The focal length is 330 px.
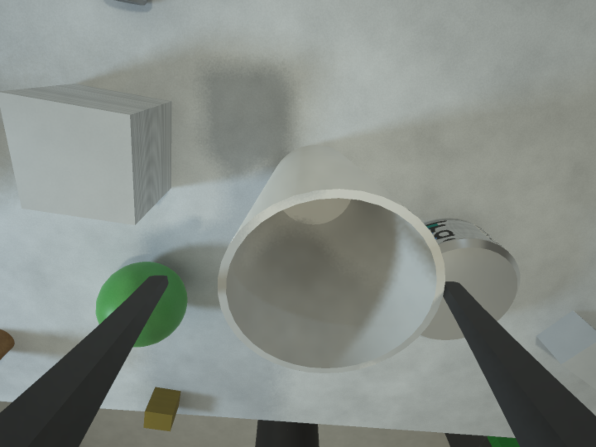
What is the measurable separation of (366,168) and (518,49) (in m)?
0.105

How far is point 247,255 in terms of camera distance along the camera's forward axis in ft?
0.481

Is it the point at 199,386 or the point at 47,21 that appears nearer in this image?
the point at 47,21

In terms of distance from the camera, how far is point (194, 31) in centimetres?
18.0

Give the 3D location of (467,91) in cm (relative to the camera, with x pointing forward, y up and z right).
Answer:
(19.4, 7.8, 10.0)

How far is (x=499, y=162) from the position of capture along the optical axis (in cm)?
21.4

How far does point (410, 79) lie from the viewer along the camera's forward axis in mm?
191

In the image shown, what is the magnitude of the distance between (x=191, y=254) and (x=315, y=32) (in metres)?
0.167

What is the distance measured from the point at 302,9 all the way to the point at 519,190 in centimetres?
18.0

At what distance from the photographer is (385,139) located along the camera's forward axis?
20.6 cm

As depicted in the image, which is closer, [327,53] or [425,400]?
[327,53]

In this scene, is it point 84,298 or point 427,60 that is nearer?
point 427,60

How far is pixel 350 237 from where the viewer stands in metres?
0.200

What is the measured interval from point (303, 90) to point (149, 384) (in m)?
0.289

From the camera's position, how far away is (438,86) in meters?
0.193

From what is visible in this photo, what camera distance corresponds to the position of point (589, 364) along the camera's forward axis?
25.6 cm

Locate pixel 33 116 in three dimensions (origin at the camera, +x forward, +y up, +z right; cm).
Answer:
(14.5, 4.7, -11.7)

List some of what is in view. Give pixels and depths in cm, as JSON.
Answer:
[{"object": "ball", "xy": [165, 309], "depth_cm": 20.8}, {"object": "cube", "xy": [88, 151], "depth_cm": 15.2}, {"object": "block", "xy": [161, 409], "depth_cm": 28.9}, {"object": "cup", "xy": [329, 268], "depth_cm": 18.8}, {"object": "can", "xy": [473, 271], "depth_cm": 20.9}]
